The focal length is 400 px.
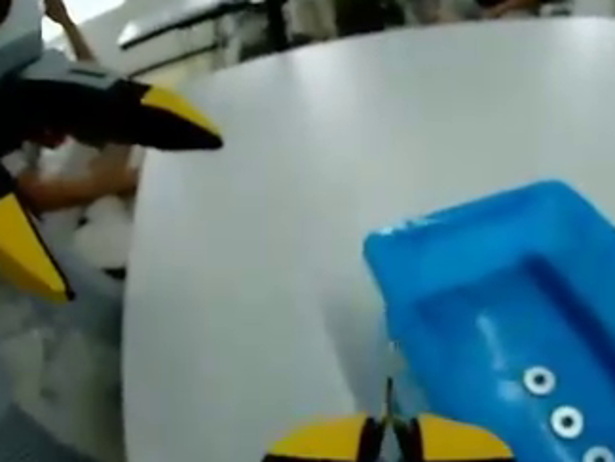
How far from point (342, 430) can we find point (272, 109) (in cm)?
43.2

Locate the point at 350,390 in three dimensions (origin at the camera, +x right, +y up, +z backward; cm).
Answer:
(1.9, -8.0, -18.9)

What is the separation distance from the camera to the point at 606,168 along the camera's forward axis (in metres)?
0.277

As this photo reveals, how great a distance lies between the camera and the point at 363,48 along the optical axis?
0.623m

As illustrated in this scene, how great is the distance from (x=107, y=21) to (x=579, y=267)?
4.355 meters

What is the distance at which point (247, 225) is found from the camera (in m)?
0.307

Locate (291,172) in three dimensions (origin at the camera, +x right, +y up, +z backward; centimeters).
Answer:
(-1.5, 5.2, -35.4)

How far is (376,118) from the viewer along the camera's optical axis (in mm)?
405

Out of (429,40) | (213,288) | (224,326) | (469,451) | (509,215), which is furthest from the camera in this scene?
(429,40)

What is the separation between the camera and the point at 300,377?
201 mm

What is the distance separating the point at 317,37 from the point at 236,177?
243.5 cm

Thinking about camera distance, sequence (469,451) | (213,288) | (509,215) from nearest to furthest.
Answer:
(469,451)
(509,215)
(213,288)

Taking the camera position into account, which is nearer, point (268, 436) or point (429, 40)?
point (268, 436)

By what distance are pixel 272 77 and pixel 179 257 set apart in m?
0.378

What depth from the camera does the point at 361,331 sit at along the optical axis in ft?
0.704

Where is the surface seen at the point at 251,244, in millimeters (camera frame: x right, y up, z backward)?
(-41, -10, -288)

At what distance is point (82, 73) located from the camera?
0.615 feet

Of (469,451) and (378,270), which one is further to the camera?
(378,270)

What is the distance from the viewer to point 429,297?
0.711ft

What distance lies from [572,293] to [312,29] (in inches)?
103.95

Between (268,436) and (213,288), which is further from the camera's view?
(213,288)

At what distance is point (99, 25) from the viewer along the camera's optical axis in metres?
3.294

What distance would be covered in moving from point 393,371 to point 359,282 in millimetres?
65
